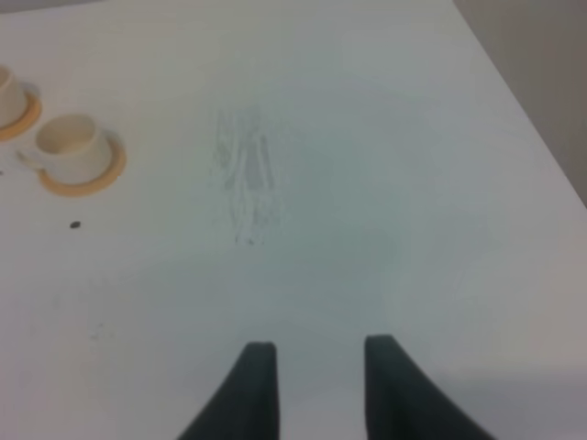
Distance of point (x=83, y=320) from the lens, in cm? 39.7 centimeters
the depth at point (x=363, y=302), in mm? 399 millimeters
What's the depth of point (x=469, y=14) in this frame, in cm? 65.4 centimeters
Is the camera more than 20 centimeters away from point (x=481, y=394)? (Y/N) Y
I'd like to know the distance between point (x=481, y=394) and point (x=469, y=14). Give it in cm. 47.1 centimeters
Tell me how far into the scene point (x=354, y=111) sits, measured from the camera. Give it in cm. 53.1 centimeters
